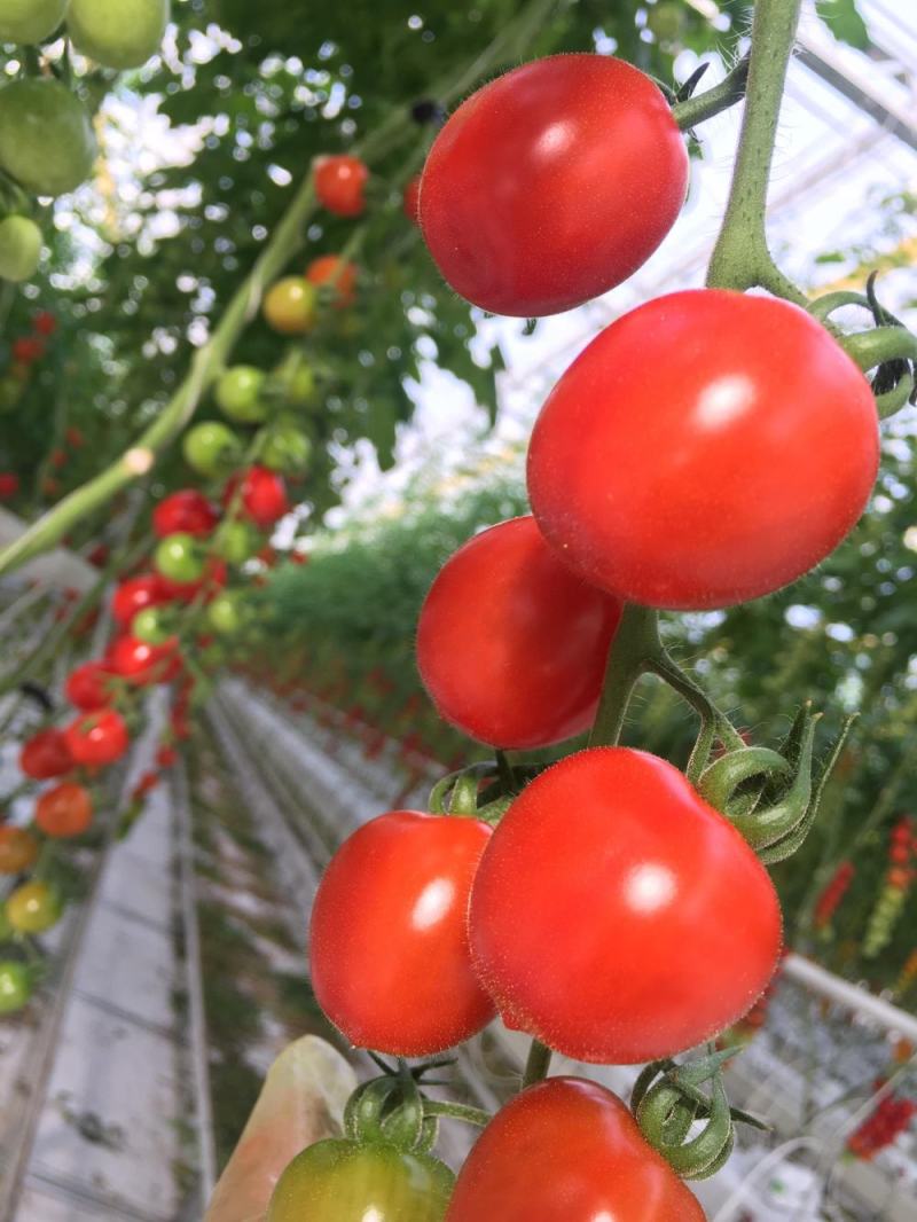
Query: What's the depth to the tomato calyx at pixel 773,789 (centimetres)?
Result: 21.0 centimetres
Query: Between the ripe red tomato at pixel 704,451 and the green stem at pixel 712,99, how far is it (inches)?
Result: 2.3 inches
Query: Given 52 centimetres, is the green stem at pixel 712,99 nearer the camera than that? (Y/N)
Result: Y
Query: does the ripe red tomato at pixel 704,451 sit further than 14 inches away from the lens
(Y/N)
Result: N
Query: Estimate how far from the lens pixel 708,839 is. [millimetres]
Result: 202 millimetres
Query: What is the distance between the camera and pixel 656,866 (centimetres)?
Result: 20.1 centimetres
